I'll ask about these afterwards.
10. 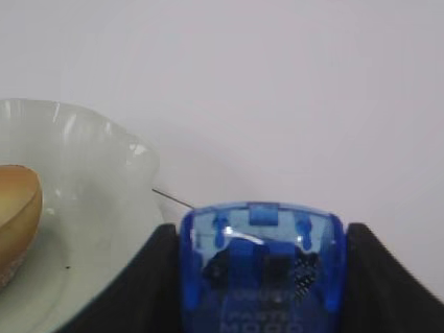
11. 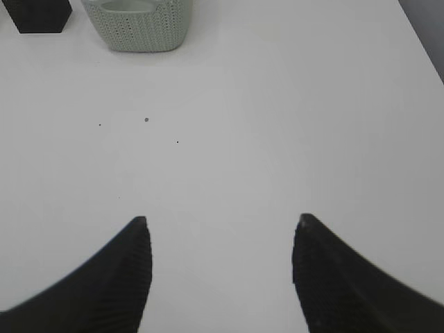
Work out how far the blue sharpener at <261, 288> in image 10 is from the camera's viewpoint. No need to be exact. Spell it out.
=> ten centimetres
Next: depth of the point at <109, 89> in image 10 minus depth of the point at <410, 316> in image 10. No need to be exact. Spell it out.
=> thirty-eight centimetres
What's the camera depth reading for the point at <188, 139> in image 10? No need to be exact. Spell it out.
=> forty centimetres
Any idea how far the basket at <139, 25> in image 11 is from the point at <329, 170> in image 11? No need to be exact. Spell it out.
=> thirty-three centimetres
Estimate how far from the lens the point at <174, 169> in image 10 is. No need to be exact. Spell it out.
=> thirty-eight centimetres
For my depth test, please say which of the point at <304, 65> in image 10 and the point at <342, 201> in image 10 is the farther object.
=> the point at <304, 65> in image 10
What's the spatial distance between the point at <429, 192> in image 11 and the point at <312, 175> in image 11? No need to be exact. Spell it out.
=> thirteen centimetres
